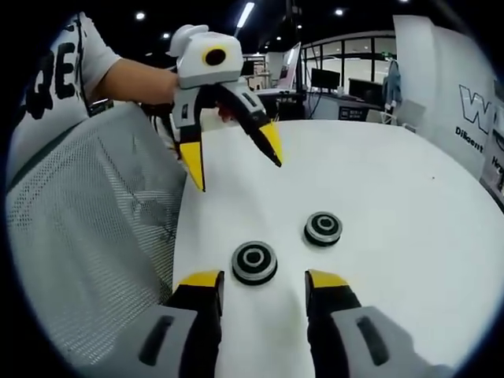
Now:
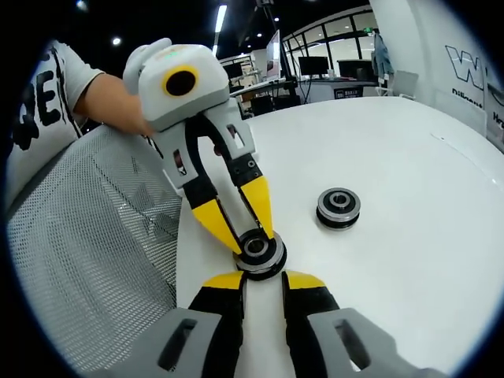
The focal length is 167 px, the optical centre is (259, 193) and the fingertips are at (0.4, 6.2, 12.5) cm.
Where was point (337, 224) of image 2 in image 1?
[320, 243]
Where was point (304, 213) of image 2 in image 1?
[293, 228]
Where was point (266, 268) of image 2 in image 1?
[258, 277]
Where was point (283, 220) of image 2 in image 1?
[275, 231]
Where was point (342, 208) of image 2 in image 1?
[326, 230]
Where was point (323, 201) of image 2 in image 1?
[311, 222]
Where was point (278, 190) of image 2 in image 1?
[273, 203]
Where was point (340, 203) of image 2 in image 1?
[325, 226]
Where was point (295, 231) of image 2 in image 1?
[284, 243]
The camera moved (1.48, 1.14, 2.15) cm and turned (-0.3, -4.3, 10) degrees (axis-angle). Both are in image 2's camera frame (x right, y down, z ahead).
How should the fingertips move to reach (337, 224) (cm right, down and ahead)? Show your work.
In image 1: (320, 243)
Lens distortion: small
With the camera's turn undone = (320, 243) rotated by (0.3, 4.3, -10) degrees = (343, 231)
Parallax in y = 231 - 224 = 7 px, too small to triangulate
Depth: about 13.1 cm
Right of the camera: about 6.7 cm
Down from the camera: about 2.7 cm
From the fingertips = (right, down, depth) - fingertips = (6.7, 2.7, 13.1) - (0.4, 6.2, 12.5) = (6.3, -3.5, 0.6) cm
If I closed now, would that point be between the fingertips? no
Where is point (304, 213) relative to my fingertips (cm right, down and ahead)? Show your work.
In image 1: (293, 228)
Lens distortion: small
With the camera's turn undone = (293, 228) rotated by (0.3, 4.3, -10) degrees = (312, 220)
Parallax in x = 312 - 304 = 8 px, too small to triangulate
Depth: about 16.5 cm
Right of the camera: about 4.6 cm
Down from the camera: about 2.0 cm
From the fingertips = (right, down, depth) - fingertips = (4.6, 2.0, 16.5) - (0.4, 6.2, 12.5) = (4.2, -4.2, 4.0) cm
If I closed now, would that point be between the fingertips? no
